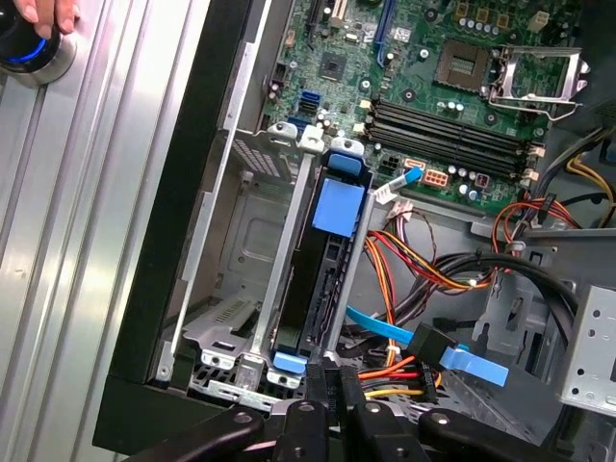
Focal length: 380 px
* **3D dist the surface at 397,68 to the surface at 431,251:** 16.5 cm
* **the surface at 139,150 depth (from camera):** 35.8 cm
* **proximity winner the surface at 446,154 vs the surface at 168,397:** the surface at 168,397
